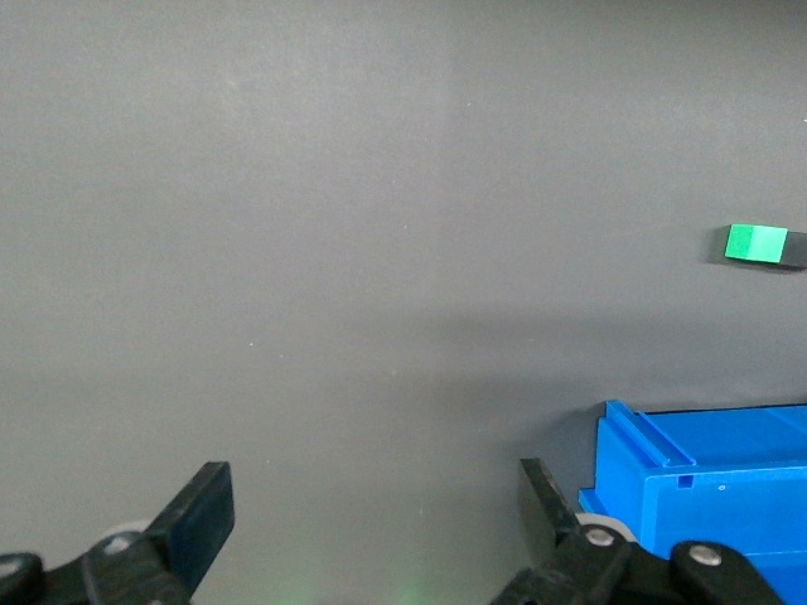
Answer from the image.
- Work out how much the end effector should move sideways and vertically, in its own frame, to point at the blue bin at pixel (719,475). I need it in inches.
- Shift 11.0 in to the right and 4.1 in down.
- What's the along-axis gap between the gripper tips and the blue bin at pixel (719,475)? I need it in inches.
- 9.7 in along the approach axis.
